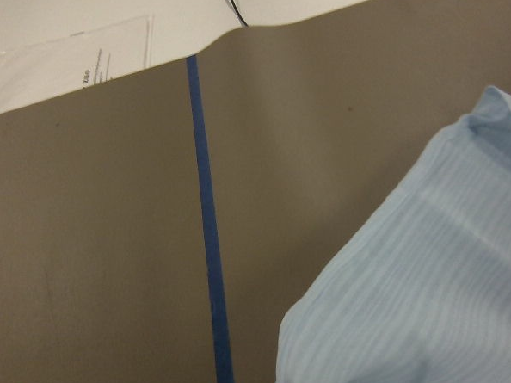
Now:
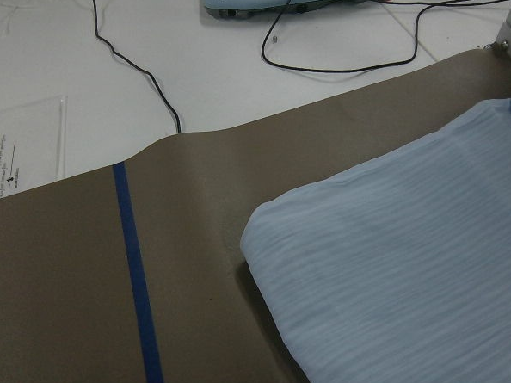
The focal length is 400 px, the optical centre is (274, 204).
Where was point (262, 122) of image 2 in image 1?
[324, 17]
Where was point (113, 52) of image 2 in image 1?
out of view
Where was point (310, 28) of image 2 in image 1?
out of view
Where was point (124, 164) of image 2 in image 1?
[196, 57]
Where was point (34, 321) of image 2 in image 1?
[117, 176]
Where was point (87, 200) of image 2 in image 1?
[163, 85]
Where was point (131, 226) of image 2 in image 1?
[197, 107]
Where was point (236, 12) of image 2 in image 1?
out of view
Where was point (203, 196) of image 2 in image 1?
[262, 82]
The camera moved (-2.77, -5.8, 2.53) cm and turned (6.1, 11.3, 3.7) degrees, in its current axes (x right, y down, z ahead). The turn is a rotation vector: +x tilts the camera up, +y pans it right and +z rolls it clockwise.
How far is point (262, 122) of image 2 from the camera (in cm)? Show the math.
Same point in image 1: (324, 17)
Lens distortion: small
Without the rotation = (324, 17) rotated by (-6.1, -11.3, -3.7) degrees = (234, 67)
Shift in y = 67 - 122 = -55 px
Pixels from centre = 67 - 204 = -137 px
Depth = (focal length × move down - pixels from centre × move ahead) / shift = (400 × (-5.8) - (-137) × 2.53) / (-55) = (-2320 - (-346.61)) / (-55) = -1973.39 / (-55) = 35.9 cm
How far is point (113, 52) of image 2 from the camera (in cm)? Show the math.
Same point in image 1: out of view, so can't triangulate
Depth ≈ 60.6 cm
